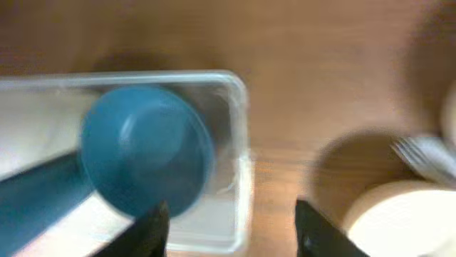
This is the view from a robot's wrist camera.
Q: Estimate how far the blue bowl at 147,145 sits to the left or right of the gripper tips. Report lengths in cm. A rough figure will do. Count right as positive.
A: -12
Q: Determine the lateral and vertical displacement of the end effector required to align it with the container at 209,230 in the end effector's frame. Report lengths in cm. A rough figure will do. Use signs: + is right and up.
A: (-3, -22)
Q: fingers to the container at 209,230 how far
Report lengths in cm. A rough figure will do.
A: 29
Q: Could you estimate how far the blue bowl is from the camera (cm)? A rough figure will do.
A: 34
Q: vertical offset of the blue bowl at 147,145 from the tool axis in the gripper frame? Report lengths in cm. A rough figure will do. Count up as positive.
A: -9
